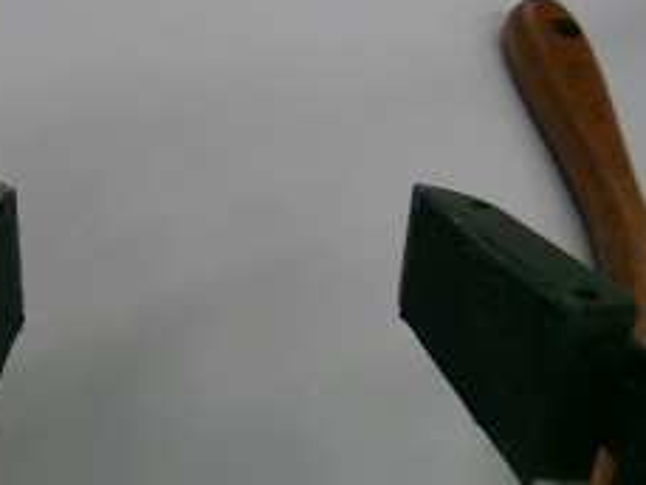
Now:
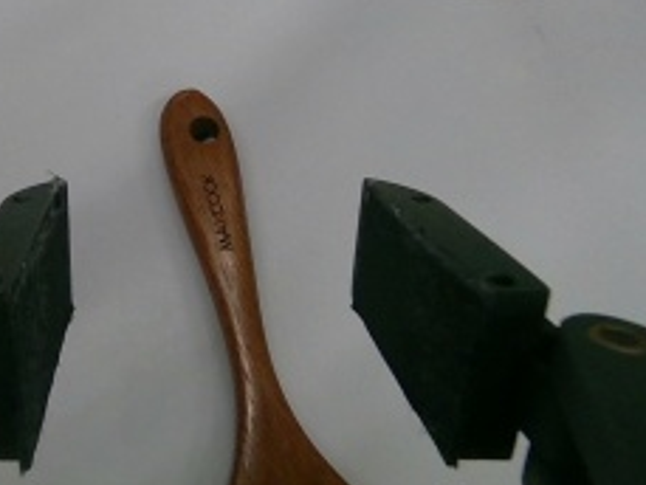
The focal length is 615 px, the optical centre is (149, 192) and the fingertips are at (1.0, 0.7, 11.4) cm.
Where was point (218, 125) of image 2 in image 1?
[577, 28]
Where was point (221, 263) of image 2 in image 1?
[593, 130]
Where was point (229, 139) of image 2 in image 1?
[587, 42]
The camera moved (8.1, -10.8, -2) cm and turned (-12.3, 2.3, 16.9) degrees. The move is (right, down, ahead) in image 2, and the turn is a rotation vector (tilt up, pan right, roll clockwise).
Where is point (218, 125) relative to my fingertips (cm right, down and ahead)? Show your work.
In image 1: (577, 28)
Lens distortion: small
Corrected for the turn = (577, 28) rotated by (12.3, -2.3, -16.9) degrees = (494, -245)
Parallax in y = -245 - 125 = -370 px
Pixels from centre = -245 - 192 = -437 px
Depth = (focal length · move down - pixels from centre · move ahead) / parallax = (615 · (-10.8) - (-437) · (-2)) / (-370) = (-6642 - 874) / (-370) = -7516 / (-370) = 20.3 cm
Right of the camera = (x - centre x) · depth / focal length = (218 - 149) · 20.3 / 615 = 2.3 cm
Down from the camera = (y - centre y) · depth / focal length = (125 - 192) · 20.3 / 615 = -2.2 cm
From the fingertips = (right, down, depth) - fingertips = (2.3, -2.2, 20.3) - (1.0, 0.7, 11.4) = (1.3, -2.9, 8.9) cm
Between the fingers? no
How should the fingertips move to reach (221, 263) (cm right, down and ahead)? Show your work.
In image 1: (593, 130)
Lens distortion: small
Corrected for the turn = (593, 130) rotated by (12.3, -2.3, -16.9) degrees = (528, -134)
Parallax in y = -134 - 263 = -397 px
Pixels from centre = -134 - 192 = -326 px
Depth = (focal length · move down - pixels from centre · move ahead) / parallax = (615 · (-10.8) - (-326) · (-2)) / (-397) = (-6642 - 652) / (-397) = -7294 / (-397) = 18.4 cm
Right of the camera = (x - centre x) · depth / focal length = (221 - 149) · 18.4 / 615 = 2.2 cm
Down from the camera = (y - centre y) · depth / focal length = (263 - 192) · 18.4 / 615 = 2.1 cm
From the fingertips = (right, down, depth) - fingertips = (2.2, 2.1, 18.4) - (1.0, 0.7, 11.4) = (1.2, 1.4, 7.0) cm
Between the fingers? no
